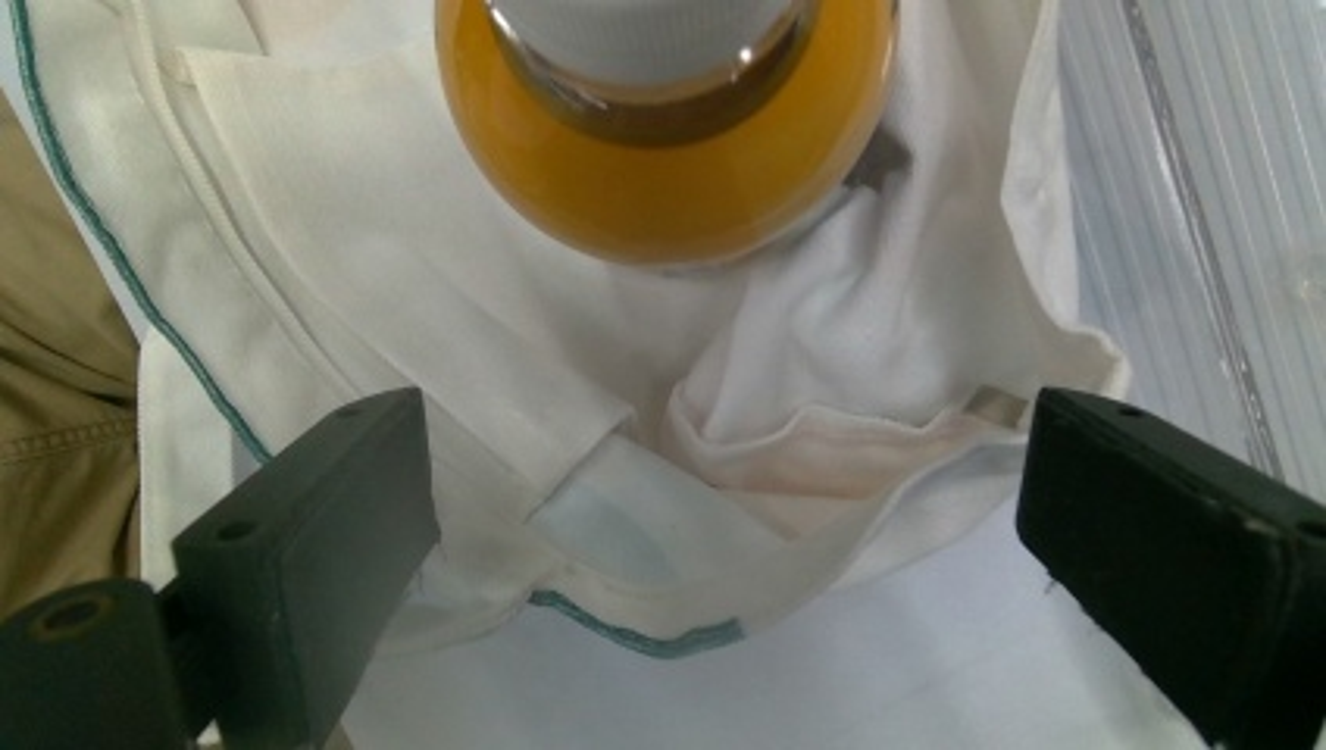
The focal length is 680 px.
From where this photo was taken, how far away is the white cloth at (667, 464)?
The depth is 0.176m.

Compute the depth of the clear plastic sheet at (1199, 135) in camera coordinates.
Estimated at 0.199m.

